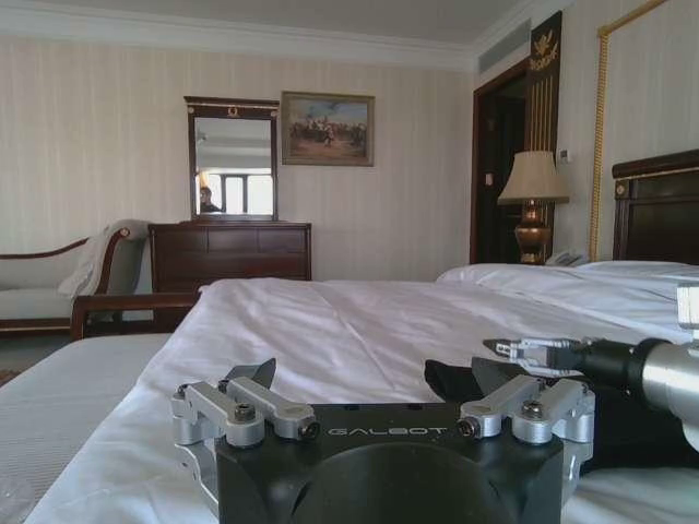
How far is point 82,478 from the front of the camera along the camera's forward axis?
0.374 m

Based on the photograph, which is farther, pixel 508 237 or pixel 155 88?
pixel 508 237

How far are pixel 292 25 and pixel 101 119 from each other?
170.5cm

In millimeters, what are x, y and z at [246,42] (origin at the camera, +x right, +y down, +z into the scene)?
(-883, -1873, 3536)

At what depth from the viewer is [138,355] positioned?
1.321 meters

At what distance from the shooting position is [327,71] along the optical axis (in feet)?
12.158

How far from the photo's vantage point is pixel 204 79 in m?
3.498

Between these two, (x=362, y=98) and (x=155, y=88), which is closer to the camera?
(x=155, y=88)

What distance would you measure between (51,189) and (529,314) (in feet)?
11.981

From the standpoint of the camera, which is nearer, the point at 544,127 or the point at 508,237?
the point at 544,127

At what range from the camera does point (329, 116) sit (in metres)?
3.734

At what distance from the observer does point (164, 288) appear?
3.116 metres

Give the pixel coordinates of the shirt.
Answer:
[453,379]

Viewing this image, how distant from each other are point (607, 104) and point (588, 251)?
86.2 cm

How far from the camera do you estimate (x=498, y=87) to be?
3.627 m

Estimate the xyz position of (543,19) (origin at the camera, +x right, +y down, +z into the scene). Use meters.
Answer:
(1.338, -1.754, 3.006)

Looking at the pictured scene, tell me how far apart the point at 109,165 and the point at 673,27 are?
3747mm

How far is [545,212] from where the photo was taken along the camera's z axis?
9.349ft
